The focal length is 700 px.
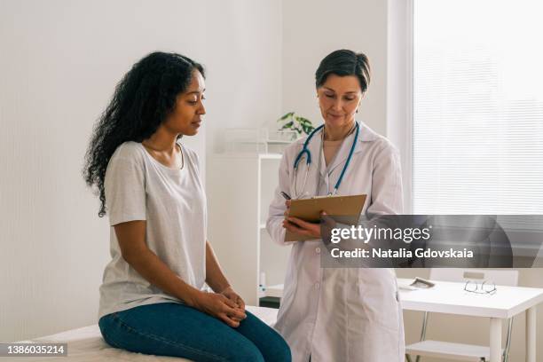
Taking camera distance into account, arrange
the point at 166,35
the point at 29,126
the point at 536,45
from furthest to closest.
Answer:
the point at 536,45
the point at 166,35
the point at 29,126

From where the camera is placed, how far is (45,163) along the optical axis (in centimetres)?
237

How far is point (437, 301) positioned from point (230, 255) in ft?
3.68

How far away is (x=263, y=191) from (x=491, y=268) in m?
1.27

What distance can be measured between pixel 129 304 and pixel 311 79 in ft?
7.99

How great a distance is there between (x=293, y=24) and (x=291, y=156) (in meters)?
2.12

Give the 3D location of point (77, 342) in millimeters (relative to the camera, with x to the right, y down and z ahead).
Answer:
(-567, 473, 2041)

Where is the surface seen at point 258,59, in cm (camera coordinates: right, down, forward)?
(-7, -68, 393)

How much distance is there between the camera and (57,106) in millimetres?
2418

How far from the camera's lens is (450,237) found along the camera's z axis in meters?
3.38

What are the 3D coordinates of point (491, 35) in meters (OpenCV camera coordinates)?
(1.15, -0.76, 3.65)

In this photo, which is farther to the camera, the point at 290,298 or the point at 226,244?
the point at 226,244

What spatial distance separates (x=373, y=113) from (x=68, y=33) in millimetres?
1913

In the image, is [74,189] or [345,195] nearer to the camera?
[345,195]

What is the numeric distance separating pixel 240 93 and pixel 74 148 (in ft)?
4.63

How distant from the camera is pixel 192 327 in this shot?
1.83 m

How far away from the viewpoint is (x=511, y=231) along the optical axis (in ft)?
12.0

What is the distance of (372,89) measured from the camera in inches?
153

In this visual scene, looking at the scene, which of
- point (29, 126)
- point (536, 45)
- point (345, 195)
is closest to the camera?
point (345, 195)

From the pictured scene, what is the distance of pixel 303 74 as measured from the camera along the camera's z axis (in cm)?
407

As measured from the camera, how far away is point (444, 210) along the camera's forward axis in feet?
12.5

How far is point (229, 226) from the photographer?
3.52 metres
